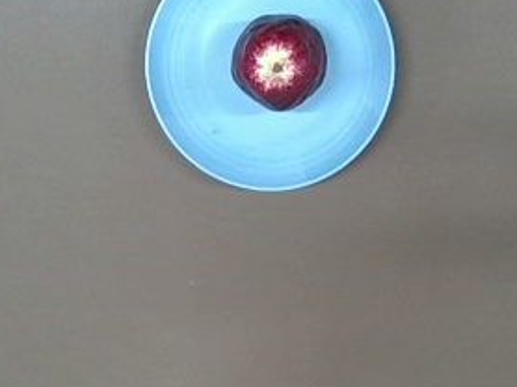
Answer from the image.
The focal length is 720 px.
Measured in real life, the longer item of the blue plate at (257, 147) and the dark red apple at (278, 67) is the blue plate.
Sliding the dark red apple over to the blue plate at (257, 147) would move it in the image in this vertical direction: down.
